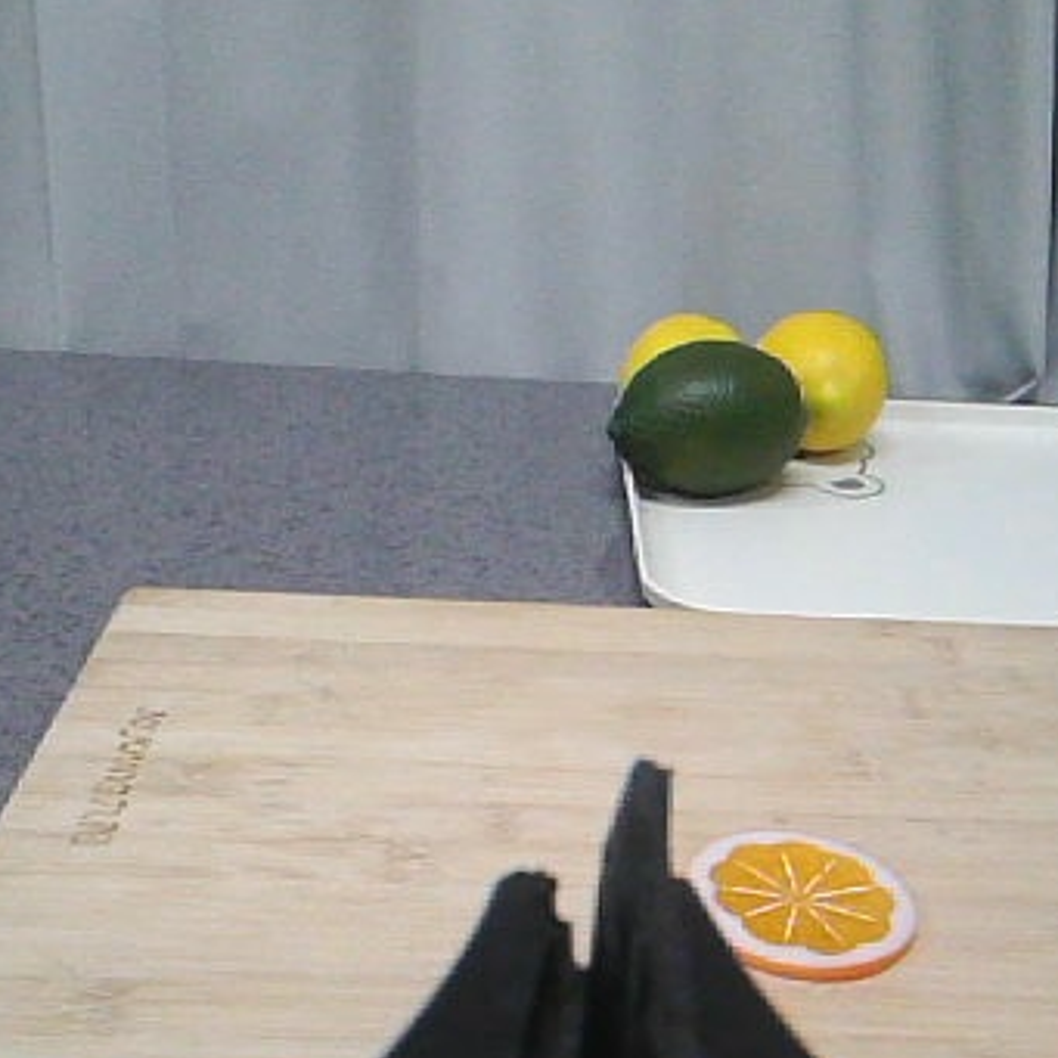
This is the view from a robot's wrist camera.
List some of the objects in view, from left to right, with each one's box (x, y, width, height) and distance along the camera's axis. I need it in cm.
- green avocado: [608, 338, 199, 162], 64.5 cm
- yellow lemon: [617, 310, 121, 75], 73.7 cm
- orange slice: [689, 832, 226, 148], 37.9 cm
- yellow lemon: [757, 310, 133, 143], 70.7 cm

